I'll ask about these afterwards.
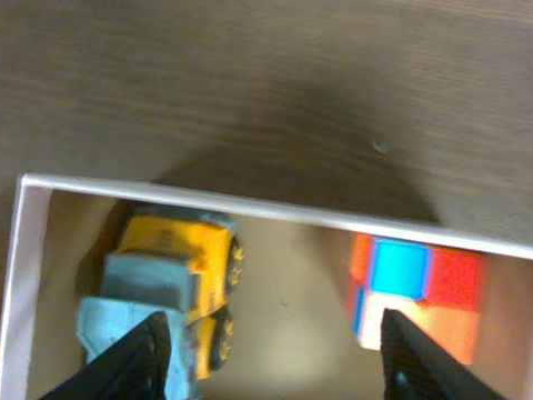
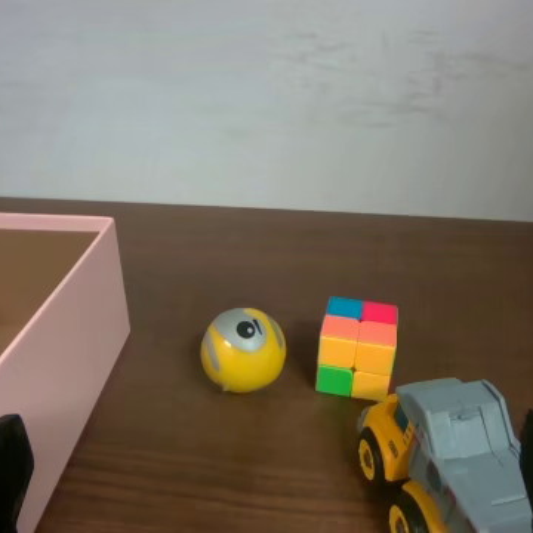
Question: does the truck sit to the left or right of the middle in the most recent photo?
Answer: right

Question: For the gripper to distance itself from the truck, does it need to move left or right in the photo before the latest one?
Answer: right

